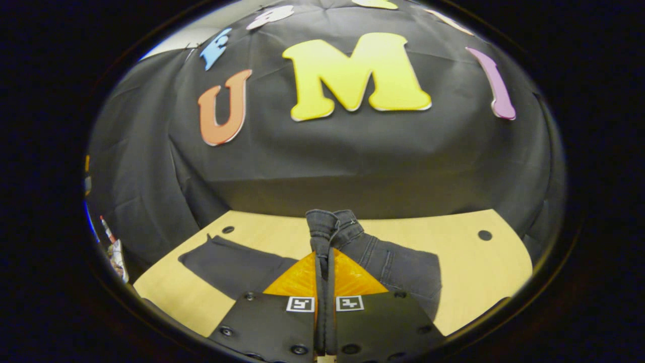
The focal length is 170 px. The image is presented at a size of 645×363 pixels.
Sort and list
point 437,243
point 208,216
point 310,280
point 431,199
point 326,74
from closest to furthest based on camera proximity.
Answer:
1. point 310,280
2. point 437,243
3. point 326,74
4. point 431,199
5. point 208,216

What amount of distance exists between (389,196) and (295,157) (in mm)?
302

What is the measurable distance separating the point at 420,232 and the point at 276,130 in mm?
541

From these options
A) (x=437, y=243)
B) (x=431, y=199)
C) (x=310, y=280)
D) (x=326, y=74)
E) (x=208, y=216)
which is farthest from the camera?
(x=208, y=216)

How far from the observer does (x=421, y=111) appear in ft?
1.06

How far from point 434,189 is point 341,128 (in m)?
0.34

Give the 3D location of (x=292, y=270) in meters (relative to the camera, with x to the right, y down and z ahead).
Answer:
(-0.023, 0.070, 0.100)

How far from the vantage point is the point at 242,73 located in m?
0.42

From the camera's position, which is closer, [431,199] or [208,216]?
[431,199]

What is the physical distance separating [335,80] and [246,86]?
339 mm

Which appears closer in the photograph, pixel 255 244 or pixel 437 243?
pixel 437 243

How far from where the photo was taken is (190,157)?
1.807 ft

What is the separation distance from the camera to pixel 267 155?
0.49m

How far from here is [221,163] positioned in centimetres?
55.5

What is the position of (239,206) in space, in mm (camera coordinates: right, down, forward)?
(-374, 105, 646)

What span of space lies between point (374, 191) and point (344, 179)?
94 millimetres

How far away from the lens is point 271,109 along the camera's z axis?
0.45m

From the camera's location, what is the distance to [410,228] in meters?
0.41

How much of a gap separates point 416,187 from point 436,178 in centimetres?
7.1

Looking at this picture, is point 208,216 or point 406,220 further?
point 208,216

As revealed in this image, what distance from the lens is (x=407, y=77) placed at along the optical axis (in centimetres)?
30.1

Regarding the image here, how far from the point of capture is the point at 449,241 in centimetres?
30.1

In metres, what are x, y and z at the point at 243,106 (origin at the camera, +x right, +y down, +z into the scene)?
(-0.290, -0.328, 0.467)
